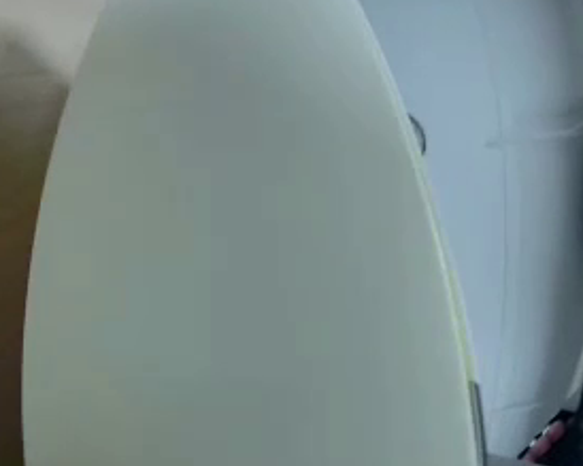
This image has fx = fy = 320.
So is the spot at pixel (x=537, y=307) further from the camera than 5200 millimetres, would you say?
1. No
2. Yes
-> 1.
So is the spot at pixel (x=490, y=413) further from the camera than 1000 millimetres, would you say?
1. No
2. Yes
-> 2.
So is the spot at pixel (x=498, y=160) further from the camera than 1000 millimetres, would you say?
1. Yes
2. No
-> 1.
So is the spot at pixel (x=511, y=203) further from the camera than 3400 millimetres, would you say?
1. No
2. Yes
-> 1.
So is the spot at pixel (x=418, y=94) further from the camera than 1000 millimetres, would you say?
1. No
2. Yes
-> 2.
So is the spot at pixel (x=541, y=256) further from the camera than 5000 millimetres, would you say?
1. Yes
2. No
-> 2.
